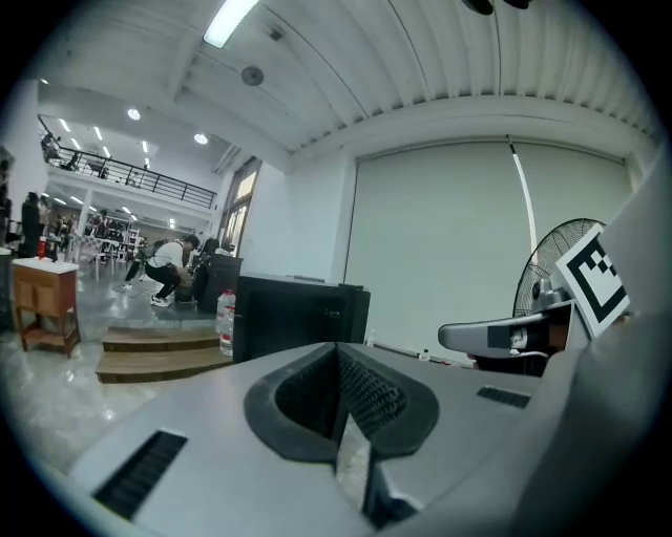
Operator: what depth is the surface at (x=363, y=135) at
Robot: around 1.63 metres
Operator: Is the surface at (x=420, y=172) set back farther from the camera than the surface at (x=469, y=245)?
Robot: yes
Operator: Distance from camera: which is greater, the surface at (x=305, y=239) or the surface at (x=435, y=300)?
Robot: the surface at (x=305, y=239)
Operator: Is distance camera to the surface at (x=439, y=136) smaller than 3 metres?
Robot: yes
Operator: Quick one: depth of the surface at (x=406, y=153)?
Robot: around 1.60 metres
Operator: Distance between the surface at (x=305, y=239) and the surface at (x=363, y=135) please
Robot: around 1.52 metres
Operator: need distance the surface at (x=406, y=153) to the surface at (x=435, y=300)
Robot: around 1.72 metres
